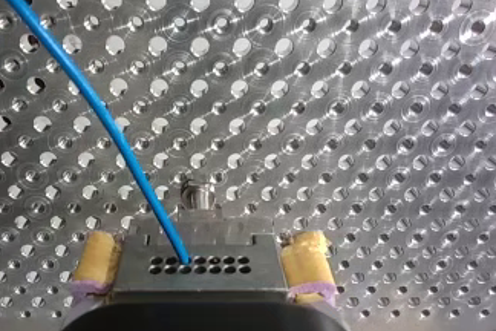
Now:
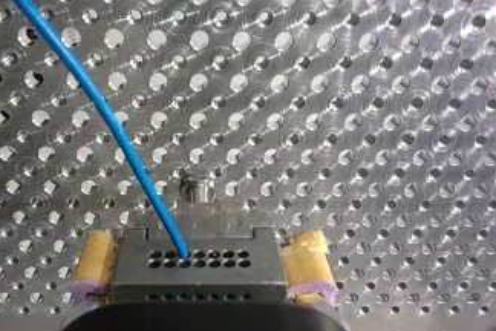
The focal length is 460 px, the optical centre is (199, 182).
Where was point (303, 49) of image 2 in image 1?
[303, 55]
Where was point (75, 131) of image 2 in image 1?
[77, 136]
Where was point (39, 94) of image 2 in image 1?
[40, 100]
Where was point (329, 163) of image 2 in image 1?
[330, 167]
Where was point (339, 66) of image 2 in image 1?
[338, 72]
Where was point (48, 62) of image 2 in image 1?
[49, 68]
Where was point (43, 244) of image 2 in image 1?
[45, 249]
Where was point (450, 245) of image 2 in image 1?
[451, 249]
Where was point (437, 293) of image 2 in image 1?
[437, 297]
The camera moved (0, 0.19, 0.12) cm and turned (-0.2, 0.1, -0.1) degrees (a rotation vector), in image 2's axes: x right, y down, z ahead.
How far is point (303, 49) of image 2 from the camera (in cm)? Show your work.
In image 1: (303, 55)
Lens distortion: small
Without the rotation = (303, 55) rotated by (0.2, -0.1, 0.1) degrees = (302, 54)
Parallax in y = 54 − 49 = 5 px, too small to triangulate
Estimated depth ≈ 21.9 cm
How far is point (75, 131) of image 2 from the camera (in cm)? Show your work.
In image 1: (77, 136)
Lens distortion: small
Without the rotation = (77, 136) rotated by (0.2, -0.1, 0.1) degrees = (76, 134)
Parallax in y = 134 − 131 = 3 px, too small to triangulate
Estimated depth ≈ 23.6 cm
